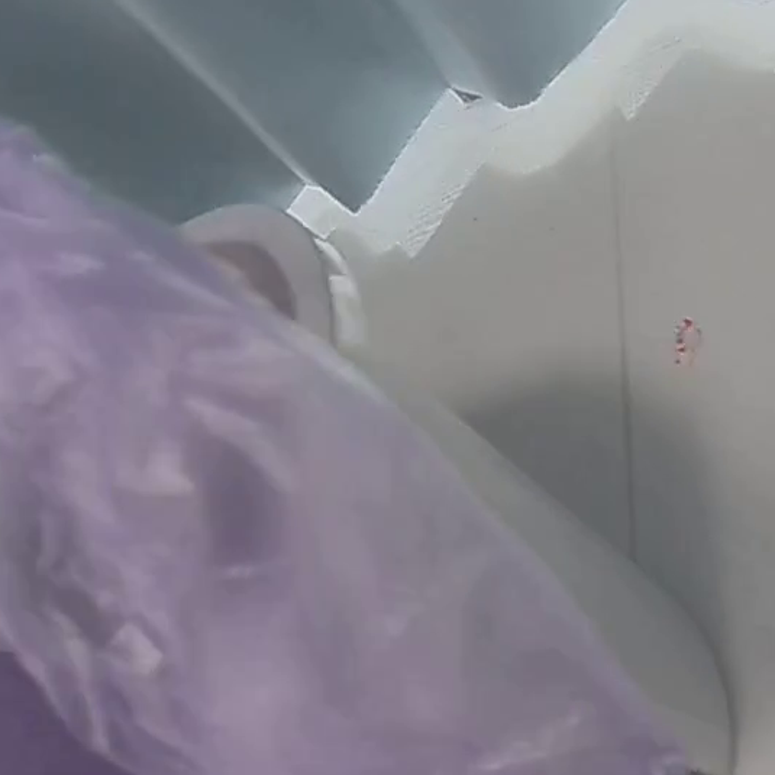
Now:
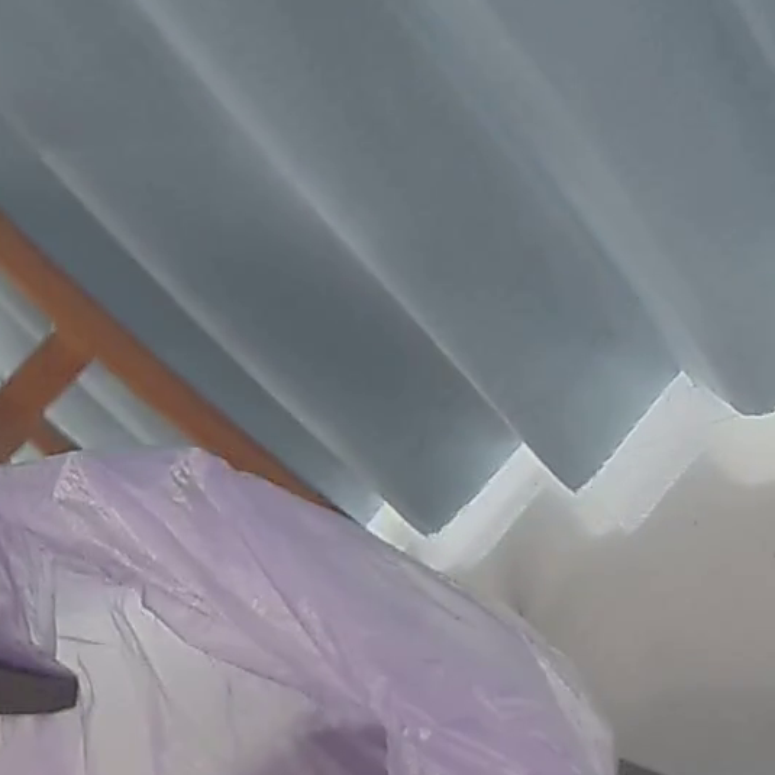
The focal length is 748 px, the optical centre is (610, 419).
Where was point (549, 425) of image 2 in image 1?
[321, 144]
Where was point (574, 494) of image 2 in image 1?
[355, 215]
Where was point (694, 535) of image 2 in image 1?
[475, 230]
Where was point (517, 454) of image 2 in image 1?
[302, 194]
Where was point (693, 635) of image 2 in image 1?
[481, 313]
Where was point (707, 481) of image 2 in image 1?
[482, 182]
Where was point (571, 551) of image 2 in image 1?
[357, 271]
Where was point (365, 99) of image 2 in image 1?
out of view
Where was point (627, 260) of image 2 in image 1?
out of view
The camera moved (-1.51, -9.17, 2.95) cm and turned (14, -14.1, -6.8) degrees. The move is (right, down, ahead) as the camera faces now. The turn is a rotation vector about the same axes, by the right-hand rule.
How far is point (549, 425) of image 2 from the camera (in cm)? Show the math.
Match in image 1: (321, 144)
Lens distortion: too large to triangulate
Depth by eye ≈ 61.8 cm
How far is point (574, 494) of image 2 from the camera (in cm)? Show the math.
Match in image 1: (355, 215)
Lens distortion: too large to triangulate
Depth by eye ≈ 64.4 cm
